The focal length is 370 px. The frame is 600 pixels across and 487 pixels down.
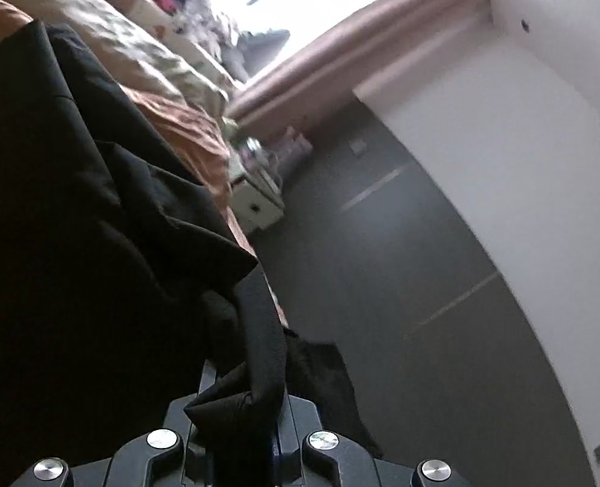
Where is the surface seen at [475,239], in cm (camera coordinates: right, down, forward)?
(83.9, -2.9, 161.9)

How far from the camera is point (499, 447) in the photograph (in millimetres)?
1233

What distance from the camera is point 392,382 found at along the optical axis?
1514 mm

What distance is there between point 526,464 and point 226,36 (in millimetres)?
2532

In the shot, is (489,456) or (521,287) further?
(521,287)

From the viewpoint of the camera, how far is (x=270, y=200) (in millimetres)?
1867

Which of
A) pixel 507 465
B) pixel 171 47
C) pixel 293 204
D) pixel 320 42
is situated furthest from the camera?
pixel 293 204

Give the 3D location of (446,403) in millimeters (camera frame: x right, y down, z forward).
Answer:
(658, 665, 1396)

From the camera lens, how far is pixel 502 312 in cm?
146.3

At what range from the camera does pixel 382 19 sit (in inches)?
65.83

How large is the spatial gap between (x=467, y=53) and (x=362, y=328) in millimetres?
1831

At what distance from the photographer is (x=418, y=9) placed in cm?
170.9

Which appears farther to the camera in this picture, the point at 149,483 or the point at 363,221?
the point at 363,221

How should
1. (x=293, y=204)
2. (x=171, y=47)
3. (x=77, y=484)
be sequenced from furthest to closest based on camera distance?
(x=293, y=204) → (x=171, y=47) → (x=77, y=484)

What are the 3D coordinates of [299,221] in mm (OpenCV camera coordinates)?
(0, -114, 1960)

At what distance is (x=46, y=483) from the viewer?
0.05 m

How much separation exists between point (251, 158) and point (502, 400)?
158.1 centimetres

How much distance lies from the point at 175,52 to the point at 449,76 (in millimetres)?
1561

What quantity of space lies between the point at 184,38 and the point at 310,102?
74.6cm

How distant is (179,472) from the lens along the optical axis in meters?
0.07

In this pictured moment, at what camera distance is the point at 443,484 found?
6.1cm

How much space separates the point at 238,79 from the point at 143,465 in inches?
82.26
